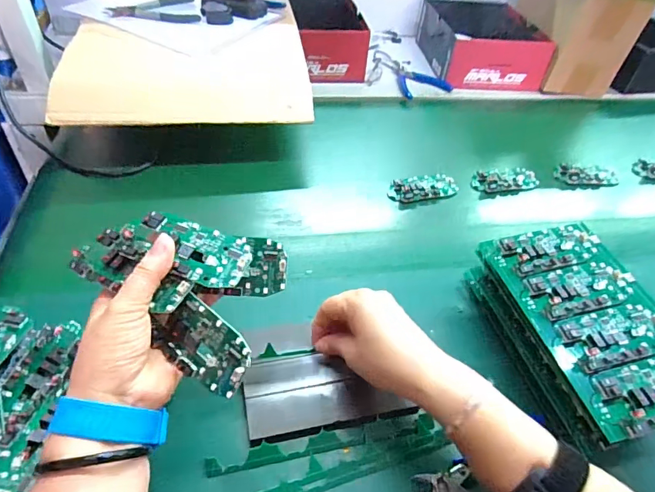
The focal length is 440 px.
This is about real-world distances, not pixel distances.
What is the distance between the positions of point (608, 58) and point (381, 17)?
1.502 feet

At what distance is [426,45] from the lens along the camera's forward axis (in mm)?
902

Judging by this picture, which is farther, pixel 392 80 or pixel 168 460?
pixel 392 80

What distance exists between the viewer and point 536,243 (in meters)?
0.43

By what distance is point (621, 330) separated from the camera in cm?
36.8

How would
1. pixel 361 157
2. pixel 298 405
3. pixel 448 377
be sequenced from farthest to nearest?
pixel 361 157
pixel 298 405
pixel 448 377

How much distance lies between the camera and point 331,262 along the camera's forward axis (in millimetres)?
518

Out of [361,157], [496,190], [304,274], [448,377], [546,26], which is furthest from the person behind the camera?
[546,26]

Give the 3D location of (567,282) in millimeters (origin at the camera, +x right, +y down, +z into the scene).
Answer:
(214, 33, 399)

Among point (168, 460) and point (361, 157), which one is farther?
point (361, 157)

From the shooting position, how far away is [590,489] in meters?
0.27

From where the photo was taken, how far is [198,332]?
302mm

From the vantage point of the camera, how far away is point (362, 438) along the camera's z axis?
1.207 feet

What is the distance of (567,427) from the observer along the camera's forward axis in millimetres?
367

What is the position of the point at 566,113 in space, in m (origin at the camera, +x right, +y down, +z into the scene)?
(0.426, -0.237, 0.799)

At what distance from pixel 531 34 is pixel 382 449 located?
29.72 inches

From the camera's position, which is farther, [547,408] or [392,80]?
[392,80]

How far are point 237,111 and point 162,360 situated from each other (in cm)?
39.9

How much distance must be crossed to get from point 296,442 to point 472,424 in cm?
14.5

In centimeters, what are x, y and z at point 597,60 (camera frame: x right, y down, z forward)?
(45.8, -31.5, 76.0)

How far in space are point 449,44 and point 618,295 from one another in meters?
0.57

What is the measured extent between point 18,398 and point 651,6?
93.6cm

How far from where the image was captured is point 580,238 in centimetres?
43.5
